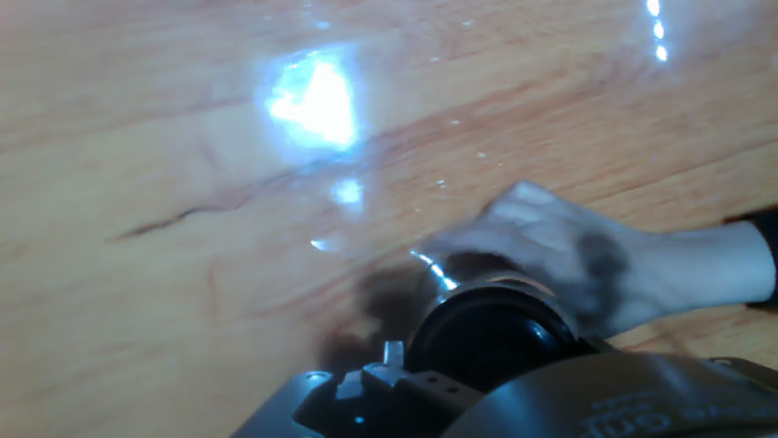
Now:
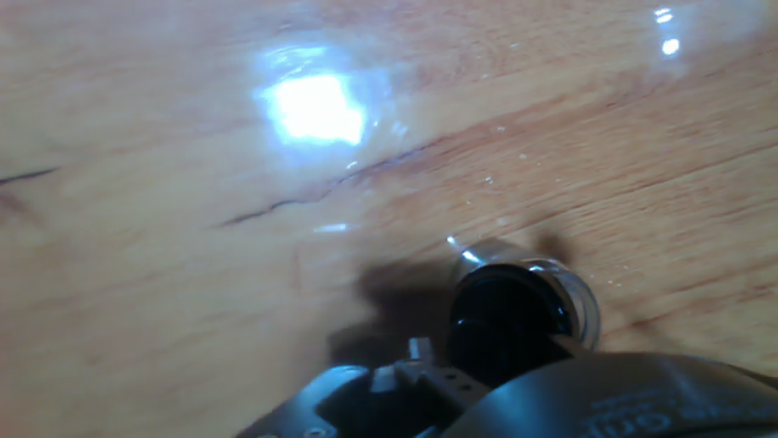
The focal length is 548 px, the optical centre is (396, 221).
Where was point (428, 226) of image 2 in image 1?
[372, 238]
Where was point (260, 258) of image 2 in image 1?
[168, 278]
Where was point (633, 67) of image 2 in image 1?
[610, 49]
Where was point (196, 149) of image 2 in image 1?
[88, 147]
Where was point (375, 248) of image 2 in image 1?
[306, 265]
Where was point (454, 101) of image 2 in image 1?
[398, 90]
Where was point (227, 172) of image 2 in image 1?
[126, 175]
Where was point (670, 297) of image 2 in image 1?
[657, 318]
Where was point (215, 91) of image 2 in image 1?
[110, 79]
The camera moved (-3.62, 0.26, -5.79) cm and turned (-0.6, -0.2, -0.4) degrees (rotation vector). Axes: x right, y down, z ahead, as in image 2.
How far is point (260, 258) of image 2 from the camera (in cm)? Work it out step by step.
Same point in image 1: (168, 278)
Lens distortion: small
Corrected for the turn = (168, 278) rotated by (0.6, 0.2, 0.4) degrees = (170, 271)
Parallax in x = 170 − 260 = -90 px
Pixels from centre = 170 − 396 = -226 px
Depth = (focal length × move right − pixels from centre × move ahead) / parallax = (548 × (-3.62) − (-226) × (-5.79)) / (-90) = (-1983.76 − 1308.54) / (-90) = -3292.3 / (-90) = 36.6 cm
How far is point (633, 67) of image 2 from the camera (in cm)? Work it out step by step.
Same point in image 1: (610, 49)
Lens distortion: small
Corrected for the turn = (610, 49) rotated by (0.6, 0.2, 0.4) degrees = (614, 44)
Parallax in y = 44 − 67 = -23 px
Pixels from centre = 44 − 221 = -177 px
Depth = (focal length × move down − pixels from centre × move ahead) / parallax = (548 × 0.26 − (-177) × (-5.79)) / (-23) = (142.48 − 1024.83) / (-23) = -882.35 / (-23) = 38.4 cm
